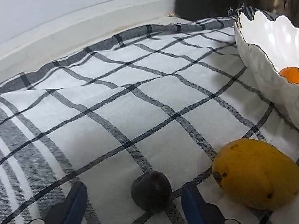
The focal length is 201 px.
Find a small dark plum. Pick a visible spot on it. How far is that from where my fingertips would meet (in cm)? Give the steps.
Where the fingertips would meet: at (133, 186), depth ≈ 13.1 cm
Small dark plum: at (151, 195), depth ≈ 11.8 cm
Ahead = object depth - fingertip depth = 11.8 - 13.1 = -1.3 cm
Right of the fingertips ≈ 1.1 cm
Down from the fingertips ≈ 0.2 cm
Total distance = √(ahead² + right² + down²) = √((-1.3)² + 1.1² + 0.2²) = 1.7 cm
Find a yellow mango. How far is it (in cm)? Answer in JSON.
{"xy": [257, 174], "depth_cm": 10.7}
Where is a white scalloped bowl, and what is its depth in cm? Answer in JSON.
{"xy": [267, 60], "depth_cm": 13.2}
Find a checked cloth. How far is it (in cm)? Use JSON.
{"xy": [104, 109], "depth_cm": 20.5}
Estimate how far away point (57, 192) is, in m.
0.147
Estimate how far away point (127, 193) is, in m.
0.143
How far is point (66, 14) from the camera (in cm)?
29.1
